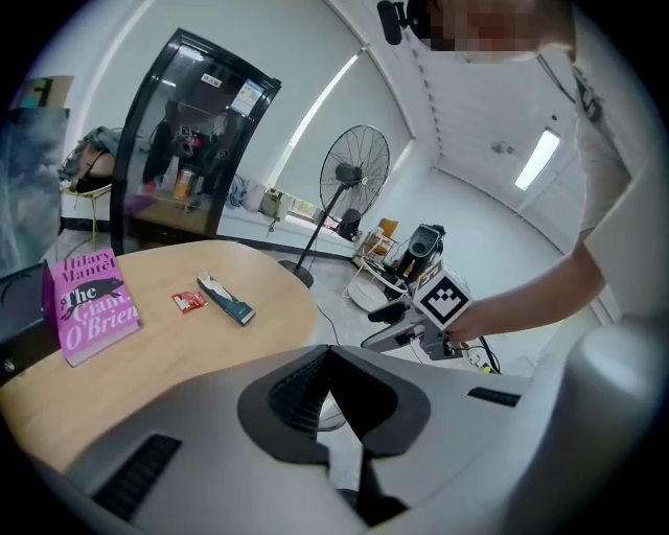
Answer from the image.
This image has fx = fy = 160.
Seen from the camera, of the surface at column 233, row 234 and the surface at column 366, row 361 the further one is the surface at column 233, row 234.
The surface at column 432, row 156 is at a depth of 8.1 ft.
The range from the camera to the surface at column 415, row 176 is 8.4 ft.
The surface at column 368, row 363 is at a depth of 0.3 ft.
